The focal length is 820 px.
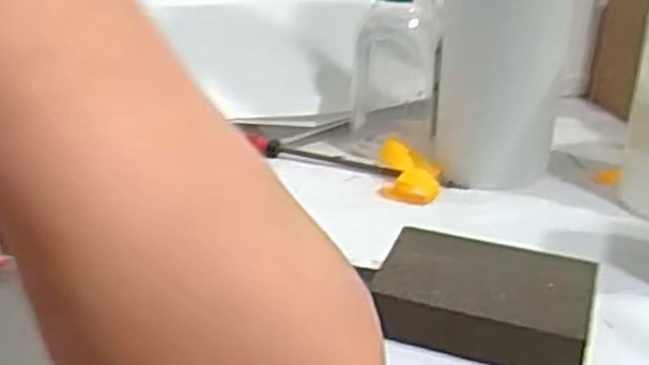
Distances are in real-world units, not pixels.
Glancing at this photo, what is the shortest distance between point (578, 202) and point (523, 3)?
0.132 metres

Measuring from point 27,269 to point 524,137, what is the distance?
1.485 feet

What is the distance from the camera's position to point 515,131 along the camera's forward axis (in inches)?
22.55

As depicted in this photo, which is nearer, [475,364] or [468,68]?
[475,364]

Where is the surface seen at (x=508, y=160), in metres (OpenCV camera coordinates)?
(0.126, -0.015, 0.580)

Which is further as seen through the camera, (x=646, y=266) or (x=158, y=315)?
(x=646, y=266)

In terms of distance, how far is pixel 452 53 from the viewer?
571 millimetres

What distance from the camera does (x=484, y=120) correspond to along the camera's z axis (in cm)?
58.5

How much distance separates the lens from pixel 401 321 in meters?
0.387

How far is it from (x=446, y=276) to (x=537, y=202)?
0.155 metres

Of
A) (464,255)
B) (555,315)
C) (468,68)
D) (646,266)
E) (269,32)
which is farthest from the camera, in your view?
(269,32)

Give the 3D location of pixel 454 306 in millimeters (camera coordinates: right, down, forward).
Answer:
(58, 56, 377)

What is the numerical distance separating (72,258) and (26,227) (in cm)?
1.2

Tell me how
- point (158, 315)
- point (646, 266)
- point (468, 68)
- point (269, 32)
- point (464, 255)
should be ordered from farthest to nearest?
1. point (269, 32)
2. point (468, 68)
3. point (646, 266)
4. point (464, 255)
5. point (158, 315)

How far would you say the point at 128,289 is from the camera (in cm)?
16.6

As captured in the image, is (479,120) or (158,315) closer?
(158,315)

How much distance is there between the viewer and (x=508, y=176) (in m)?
0.583

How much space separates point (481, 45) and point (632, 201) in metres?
0.138

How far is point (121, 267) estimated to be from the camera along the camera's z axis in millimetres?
165

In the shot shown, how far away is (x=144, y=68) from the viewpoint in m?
0.182

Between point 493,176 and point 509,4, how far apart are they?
122mm

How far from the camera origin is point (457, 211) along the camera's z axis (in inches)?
20.69

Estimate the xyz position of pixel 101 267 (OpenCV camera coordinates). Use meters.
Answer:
(-0.046, 0.017, 0.164)
